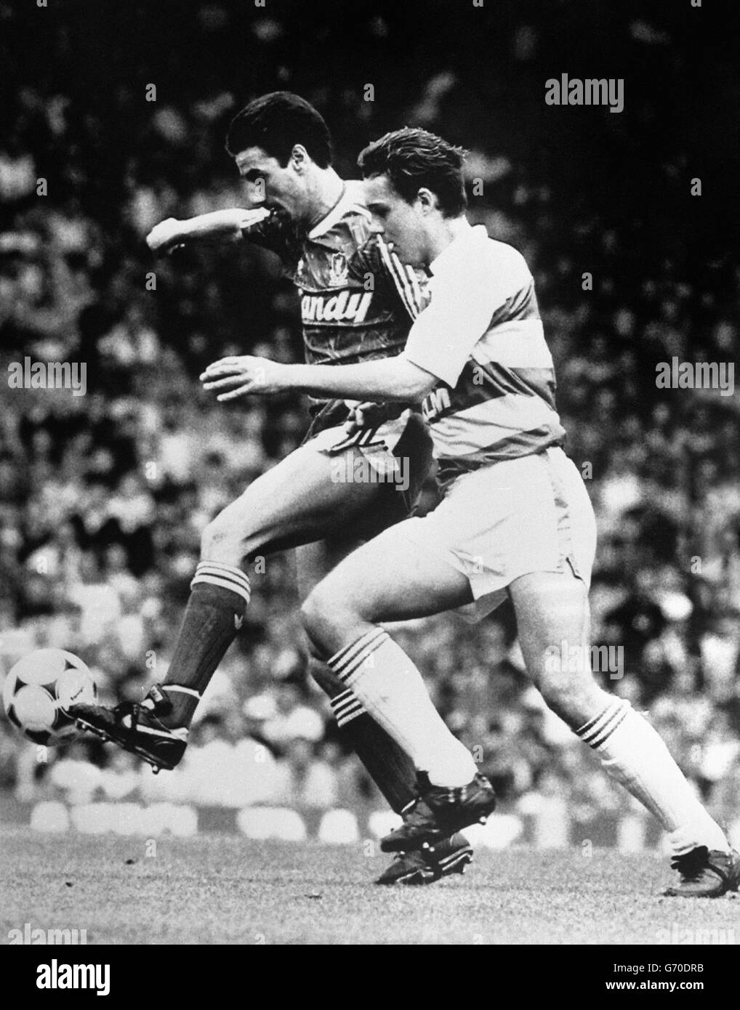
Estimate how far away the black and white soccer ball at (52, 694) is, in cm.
380.3
